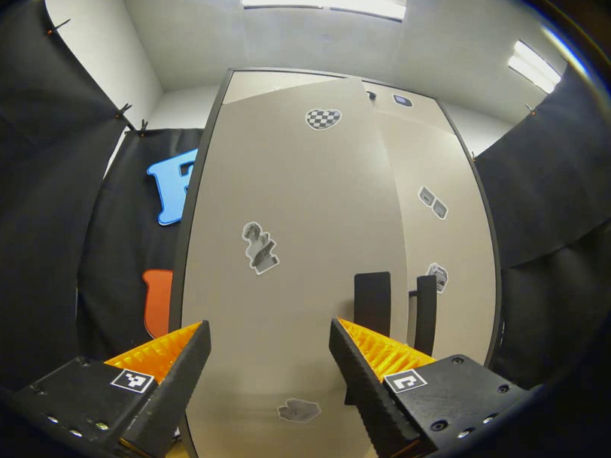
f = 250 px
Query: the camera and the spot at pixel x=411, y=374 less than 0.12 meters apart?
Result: yes
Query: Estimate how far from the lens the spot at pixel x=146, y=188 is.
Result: 0.80 meters
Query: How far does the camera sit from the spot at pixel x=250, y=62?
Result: 1.45 meters
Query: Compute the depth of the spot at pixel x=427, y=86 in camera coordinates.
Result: 1.70 meters
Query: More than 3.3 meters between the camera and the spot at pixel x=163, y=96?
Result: no
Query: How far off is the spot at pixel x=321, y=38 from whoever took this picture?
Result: 1.24 meters
